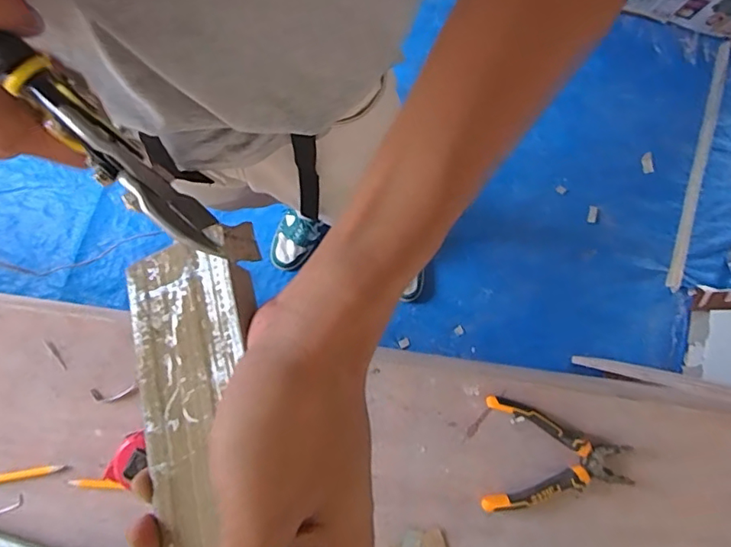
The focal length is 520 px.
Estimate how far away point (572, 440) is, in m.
0.618
